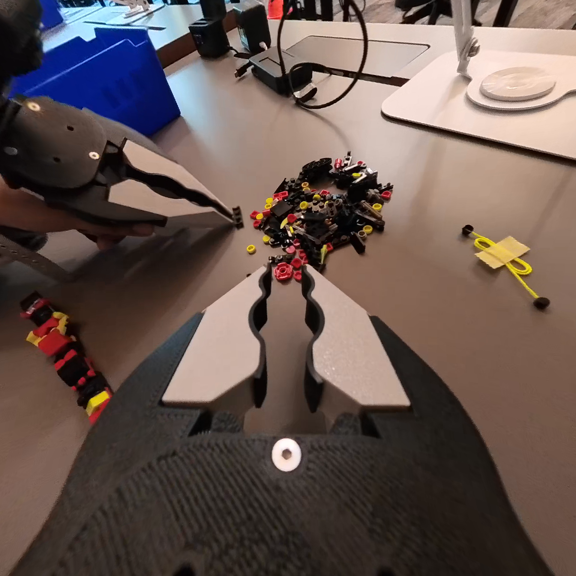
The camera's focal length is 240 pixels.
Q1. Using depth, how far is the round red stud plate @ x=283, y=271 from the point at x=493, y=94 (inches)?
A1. Looks like 11 in.

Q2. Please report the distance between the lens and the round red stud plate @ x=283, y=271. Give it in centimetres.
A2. About 20 cm from the camera.

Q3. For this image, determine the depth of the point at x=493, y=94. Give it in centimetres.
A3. Its depth is about 25 cm.

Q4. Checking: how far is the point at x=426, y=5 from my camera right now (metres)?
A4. It's 1.80 m away.

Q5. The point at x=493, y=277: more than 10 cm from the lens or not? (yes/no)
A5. Yes

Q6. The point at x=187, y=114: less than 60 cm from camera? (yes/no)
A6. Yes

